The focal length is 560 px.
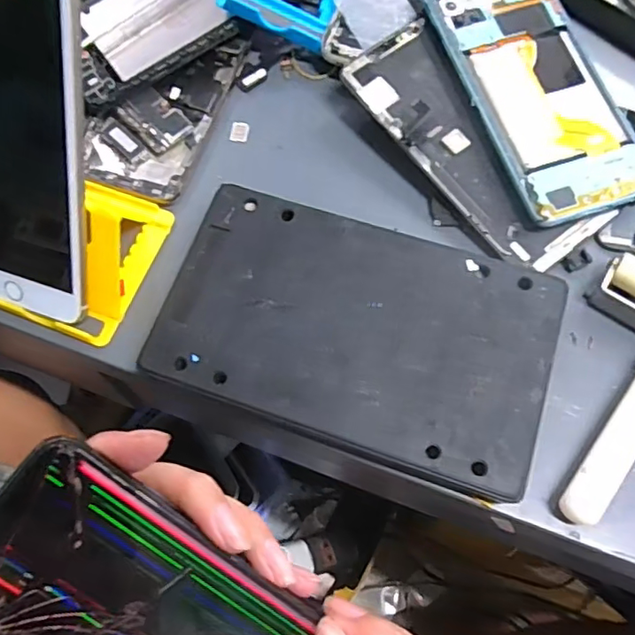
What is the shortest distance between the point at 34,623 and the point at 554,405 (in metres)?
0.230

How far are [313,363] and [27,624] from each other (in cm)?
14.8

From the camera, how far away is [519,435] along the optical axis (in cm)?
24.7

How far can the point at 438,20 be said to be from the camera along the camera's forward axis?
319 millimetres

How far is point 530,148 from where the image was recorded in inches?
11.75

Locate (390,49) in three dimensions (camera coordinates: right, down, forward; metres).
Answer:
(0.039, -0.146, 0.322)

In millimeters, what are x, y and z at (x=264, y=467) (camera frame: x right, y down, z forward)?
(-67, 187, 683)

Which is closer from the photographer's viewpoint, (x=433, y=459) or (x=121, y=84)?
(x=433, y=459)

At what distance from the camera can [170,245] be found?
293 millimetres

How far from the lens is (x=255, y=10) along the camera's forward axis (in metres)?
0.325

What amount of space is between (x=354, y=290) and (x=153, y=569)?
5.97 inches

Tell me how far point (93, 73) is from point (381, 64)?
0.161 metres

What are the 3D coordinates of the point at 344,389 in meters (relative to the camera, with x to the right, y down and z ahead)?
(0.011, 0.033, 0.252)

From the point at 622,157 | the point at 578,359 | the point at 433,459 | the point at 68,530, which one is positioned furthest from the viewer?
the point at 622,157

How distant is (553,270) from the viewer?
0.954 feet

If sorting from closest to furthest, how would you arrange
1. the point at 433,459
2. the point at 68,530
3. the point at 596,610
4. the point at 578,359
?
the point at 68,530
the point at 433,459
the point at 578,359
the point at 596,610

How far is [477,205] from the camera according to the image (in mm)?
299

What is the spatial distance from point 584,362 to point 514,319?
0.139 ft

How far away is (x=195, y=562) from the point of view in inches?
7.34

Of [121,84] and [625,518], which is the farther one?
[121,84]

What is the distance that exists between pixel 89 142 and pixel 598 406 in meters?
0.299

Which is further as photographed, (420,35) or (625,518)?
(420,35)

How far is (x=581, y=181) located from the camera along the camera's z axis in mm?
296
